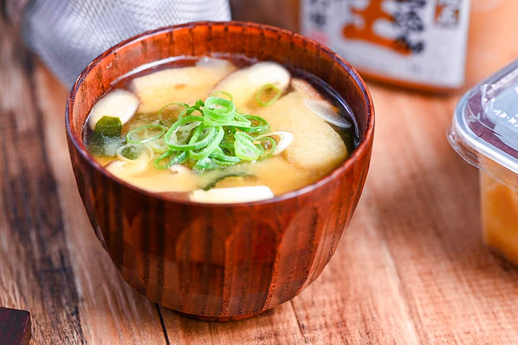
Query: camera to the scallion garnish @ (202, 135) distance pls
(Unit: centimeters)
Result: 36.8 centimeters, roughly.
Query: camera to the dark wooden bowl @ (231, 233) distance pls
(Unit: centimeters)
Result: 32.6 centimeters, roughly.
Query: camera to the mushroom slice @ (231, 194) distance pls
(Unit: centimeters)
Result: 33.5 centimeters, roughly.
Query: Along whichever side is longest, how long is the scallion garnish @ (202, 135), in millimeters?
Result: It measures roughly 58 millimeters.
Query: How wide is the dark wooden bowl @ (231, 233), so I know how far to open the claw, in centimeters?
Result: My estimate is 10.8 centimeters.
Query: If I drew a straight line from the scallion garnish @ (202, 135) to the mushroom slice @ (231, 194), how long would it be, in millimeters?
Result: approx 42 millimeters
